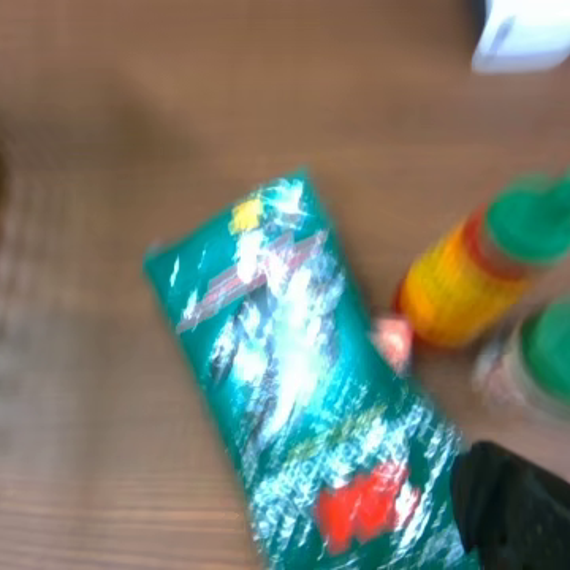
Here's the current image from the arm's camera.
(1) Give the along-axis distance from the fingertip plane to the green packet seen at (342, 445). Give it in centimeters.
Solution: 16.5 centimeters.
(2) Give the lateral move that would center the gripper on the green packet. Give it in centimeters.
Solution: 7.4 centimeters to the right.
